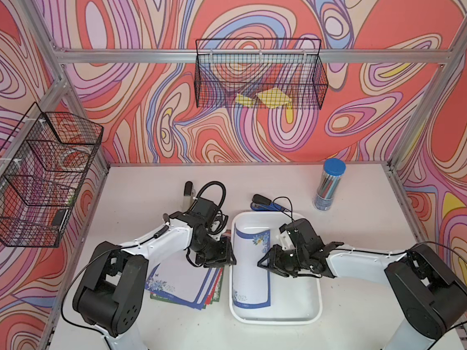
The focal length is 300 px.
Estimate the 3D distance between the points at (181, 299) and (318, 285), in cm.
39.2
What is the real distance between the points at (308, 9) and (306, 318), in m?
0.86
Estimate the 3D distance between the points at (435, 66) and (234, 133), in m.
0.69
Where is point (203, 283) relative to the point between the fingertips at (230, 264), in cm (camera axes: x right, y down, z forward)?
-8.2, 6.1, 1.5
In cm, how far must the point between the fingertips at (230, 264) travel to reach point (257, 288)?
10.3
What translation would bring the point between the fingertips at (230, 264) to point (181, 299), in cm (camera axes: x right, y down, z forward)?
-14.3, 9.5, -1.7
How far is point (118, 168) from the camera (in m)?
1.25
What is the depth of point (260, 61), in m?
0.91
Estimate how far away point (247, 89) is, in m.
1.03
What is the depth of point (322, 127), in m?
1.15
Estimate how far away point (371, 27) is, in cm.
86.9
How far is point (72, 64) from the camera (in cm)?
94.0
